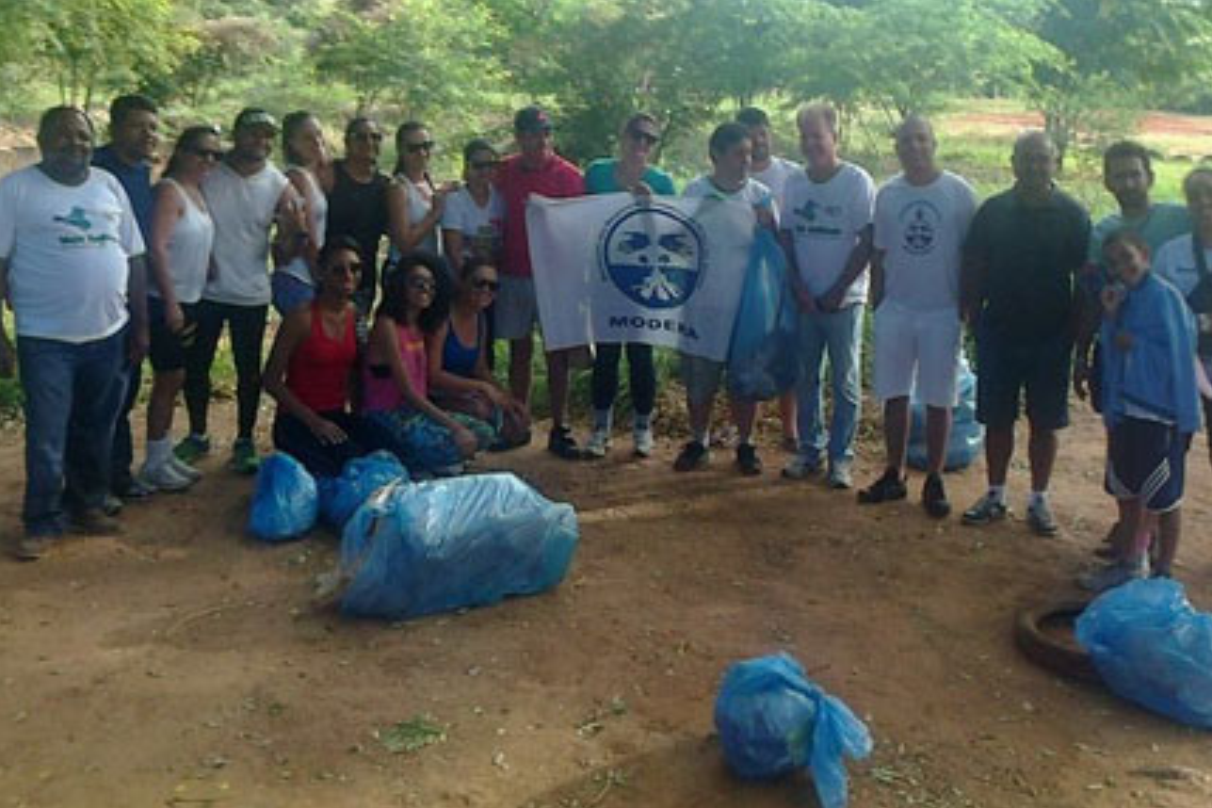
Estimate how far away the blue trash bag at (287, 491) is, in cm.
512.9
